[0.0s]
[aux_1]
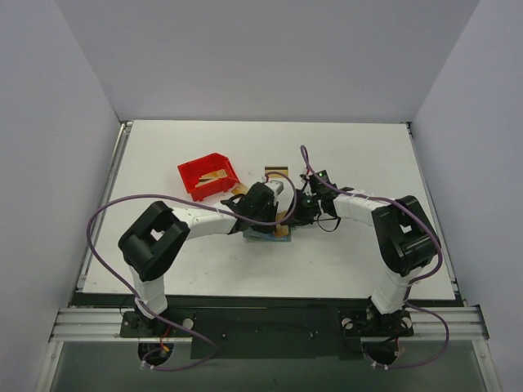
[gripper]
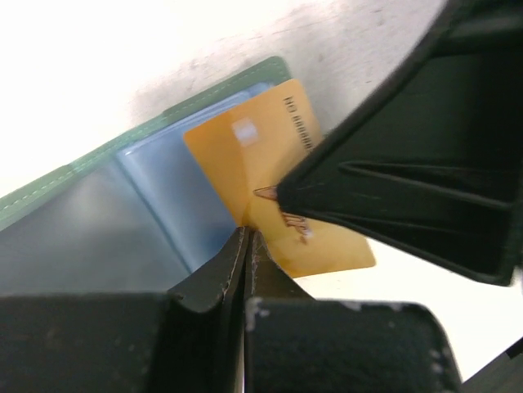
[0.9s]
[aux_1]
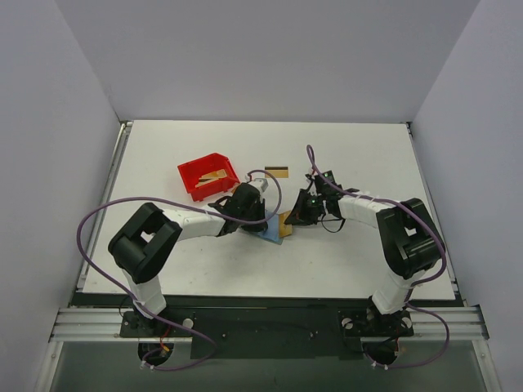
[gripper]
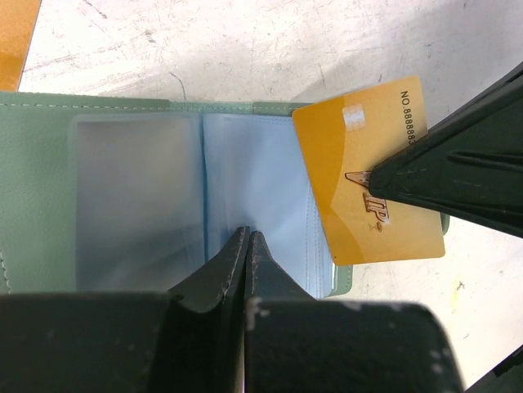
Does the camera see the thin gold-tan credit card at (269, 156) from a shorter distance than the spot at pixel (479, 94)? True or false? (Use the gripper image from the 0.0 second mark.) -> False.
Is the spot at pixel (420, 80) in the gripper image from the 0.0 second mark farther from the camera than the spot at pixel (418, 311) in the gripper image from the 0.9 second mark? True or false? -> True.
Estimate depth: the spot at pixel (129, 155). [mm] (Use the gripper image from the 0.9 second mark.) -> 129
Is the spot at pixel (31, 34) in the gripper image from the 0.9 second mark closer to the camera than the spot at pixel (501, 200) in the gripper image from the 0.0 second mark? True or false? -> False.
